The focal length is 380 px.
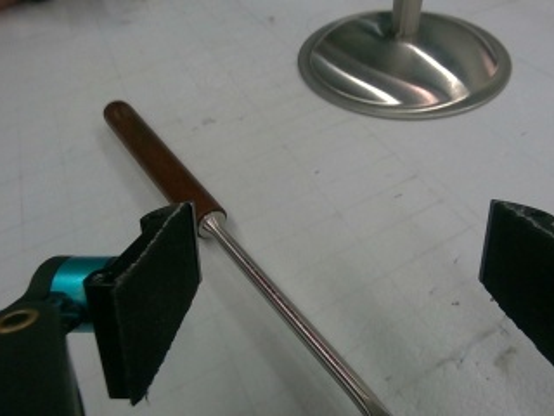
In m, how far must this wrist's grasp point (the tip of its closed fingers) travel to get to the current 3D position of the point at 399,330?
0.059

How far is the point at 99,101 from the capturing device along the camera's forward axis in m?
0.271

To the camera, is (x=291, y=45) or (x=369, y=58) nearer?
(x=369, y=58)

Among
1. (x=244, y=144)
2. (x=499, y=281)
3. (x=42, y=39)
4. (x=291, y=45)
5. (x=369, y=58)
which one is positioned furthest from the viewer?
(x=42, y=39)

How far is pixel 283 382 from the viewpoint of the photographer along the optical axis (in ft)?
0.445

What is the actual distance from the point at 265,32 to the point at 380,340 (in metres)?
0.267

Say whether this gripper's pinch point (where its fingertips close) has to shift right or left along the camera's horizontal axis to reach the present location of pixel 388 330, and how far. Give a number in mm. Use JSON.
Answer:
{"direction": "right", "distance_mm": 27}

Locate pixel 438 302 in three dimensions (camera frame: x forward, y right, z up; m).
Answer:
(0.146, 0.065, -0.038)

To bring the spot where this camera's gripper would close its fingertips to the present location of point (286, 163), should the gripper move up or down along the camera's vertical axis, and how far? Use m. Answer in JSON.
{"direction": "up", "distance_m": 0.031}

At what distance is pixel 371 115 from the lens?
227 millimetres

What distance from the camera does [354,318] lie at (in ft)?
0.483

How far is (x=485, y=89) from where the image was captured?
0.227 metres

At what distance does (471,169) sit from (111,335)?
7.26 inches

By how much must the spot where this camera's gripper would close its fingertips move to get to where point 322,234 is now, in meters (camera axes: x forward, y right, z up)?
(0.063, 0.006, -0.006)

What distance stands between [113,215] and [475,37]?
0.869ft

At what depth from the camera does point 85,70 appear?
0.303 m

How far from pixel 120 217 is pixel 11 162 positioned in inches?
3.78

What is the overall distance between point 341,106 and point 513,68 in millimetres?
124

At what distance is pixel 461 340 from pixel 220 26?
0.306 m

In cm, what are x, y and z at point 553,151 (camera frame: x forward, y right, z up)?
(19.1, 14.8, 3.0)

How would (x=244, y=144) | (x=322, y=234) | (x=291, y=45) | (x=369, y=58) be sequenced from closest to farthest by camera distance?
(x=322, y=234)
(x=244, y=144)
(x=369, y=58)
(x=291, y=45)

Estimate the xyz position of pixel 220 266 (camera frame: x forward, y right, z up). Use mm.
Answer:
(171, -25, -26)

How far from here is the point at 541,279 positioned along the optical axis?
7.3cm

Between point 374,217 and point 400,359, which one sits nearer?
point 400,359

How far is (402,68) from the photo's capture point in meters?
0.237

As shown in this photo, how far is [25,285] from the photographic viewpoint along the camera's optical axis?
0.584 feet

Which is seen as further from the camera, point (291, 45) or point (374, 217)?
point (291, 45)
